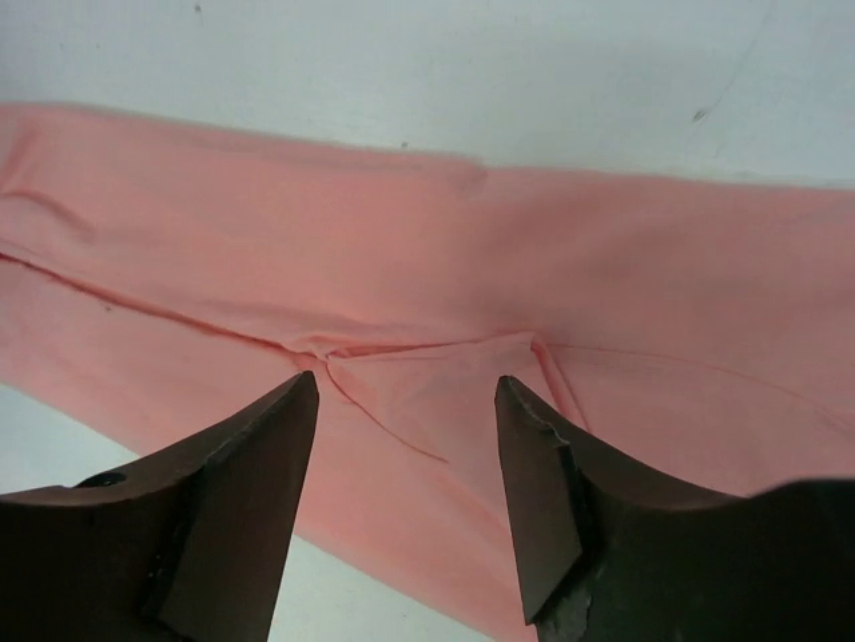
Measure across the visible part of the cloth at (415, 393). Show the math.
Physical size: about 21.8 cm
Endpoints: (395, 586), (441, 157)
Size in pixels = sqrt((441 - 395)^2 + (586 - 157)^2) = 431 px
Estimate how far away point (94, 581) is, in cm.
5.5
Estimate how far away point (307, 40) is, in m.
0.258
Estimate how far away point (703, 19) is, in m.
0.186
